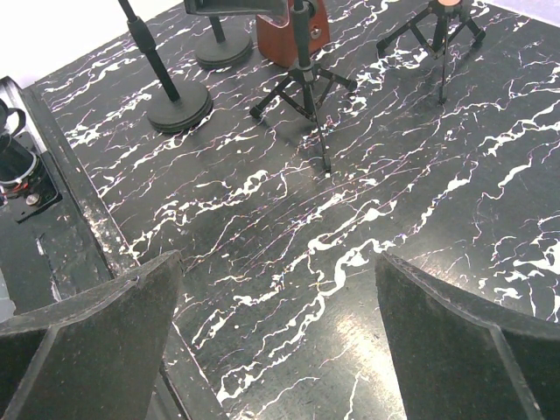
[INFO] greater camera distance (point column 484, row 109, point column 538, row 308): Point column 484, row 109
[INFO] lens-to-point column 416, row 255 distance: 372 mm
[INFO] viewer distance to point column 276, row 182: 456 mm
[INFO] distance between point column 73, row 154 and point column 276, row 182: 355 mm
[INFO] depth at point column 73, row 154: 557 mm
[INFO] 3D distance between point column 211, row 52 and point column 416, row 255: 499 mm
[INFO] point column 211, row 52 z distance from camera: 618 mm
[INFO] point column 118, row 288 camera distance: 99 mm
